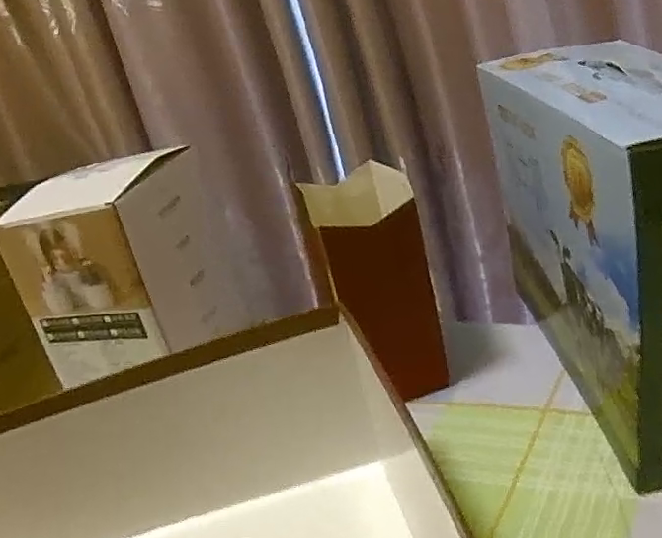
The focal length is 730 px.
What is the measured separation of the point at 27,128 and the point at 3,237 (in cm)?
139.5

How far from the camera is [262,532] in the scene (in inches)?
17.02

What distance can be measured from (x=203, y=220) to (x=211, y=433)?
0.245 metres

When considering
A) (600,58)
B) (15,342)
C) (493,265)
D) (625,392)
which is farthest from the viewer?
(493,265)

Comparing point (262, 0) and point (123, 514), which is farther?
point (262, 0)

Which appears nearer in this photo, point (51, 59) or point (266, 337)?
point (266, 337)

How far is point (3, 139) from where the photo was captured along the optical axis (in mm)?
1851

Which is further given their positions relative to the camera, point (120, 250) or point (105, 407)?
point (120, 250)

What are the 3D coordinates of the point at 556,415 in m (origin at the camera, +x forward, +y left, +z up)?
(0.476, -0.153, -0.092)

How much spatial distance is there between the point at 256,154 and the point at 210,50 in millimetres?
246

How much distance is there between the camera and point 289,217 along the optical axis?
5.169 feet

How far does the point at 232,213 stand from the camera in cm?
163.9

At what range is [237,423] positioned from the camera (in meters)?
0.438

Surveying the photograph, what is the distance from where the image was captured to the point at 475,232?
1.444 m

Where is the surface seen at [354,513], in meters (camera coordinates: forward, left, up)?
(0.431, -0.015, -0.147)

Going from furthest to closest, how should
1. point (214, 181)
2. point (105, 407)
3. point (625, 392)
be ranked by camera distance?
point (214, 181) > point (105, 407) > point (625, 392)

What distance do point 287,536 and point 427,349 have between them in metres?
0.168

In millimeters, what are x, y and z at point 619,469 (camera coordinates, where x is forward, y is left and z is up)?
(415, -178, -112)

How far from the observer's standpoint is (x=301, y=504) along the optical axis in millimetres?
447

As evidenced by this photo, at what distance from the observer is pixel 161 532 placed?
1.476ft

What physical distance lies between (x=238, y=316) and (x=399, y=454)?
32.6 cm

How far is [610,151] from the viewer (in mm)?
333

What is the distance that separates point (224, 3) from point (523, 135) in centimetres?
107.2
